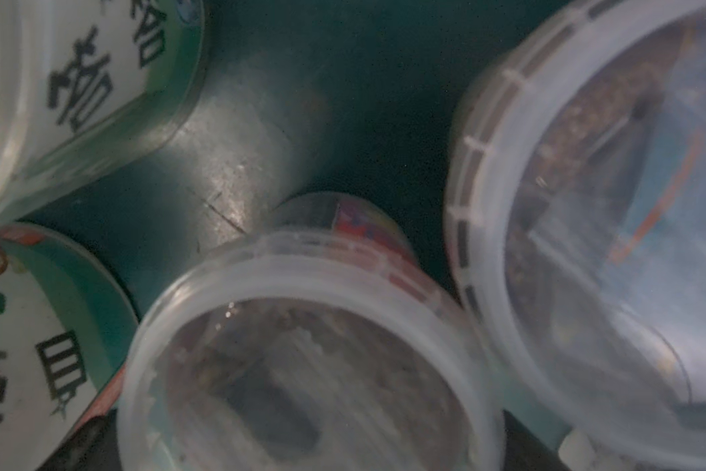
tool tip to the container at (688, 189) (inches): 3.2
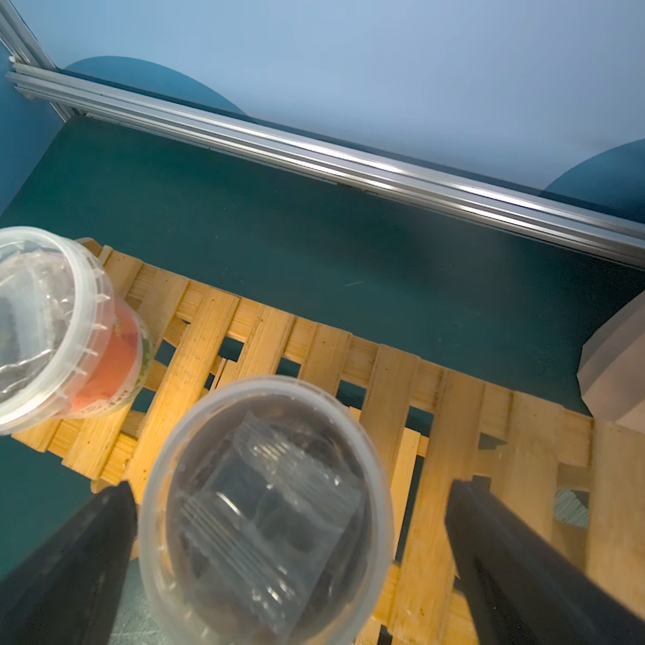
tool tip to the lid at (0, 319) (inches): 4.5
